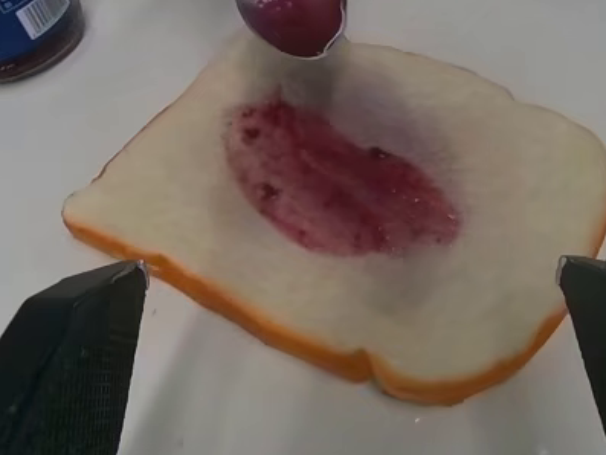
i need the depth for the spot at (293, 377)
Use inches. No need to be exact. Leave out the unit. 6
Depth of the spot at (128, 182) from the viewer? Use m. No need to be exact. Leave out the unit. 0.17
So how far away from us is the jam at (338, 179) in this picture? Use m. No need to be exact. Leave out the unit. 0.16
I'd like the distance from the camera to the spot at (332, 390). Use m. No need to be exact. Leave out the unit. 0.14
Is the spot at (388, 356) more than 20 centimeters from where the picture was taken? No
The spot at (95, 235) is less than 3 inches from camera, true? No
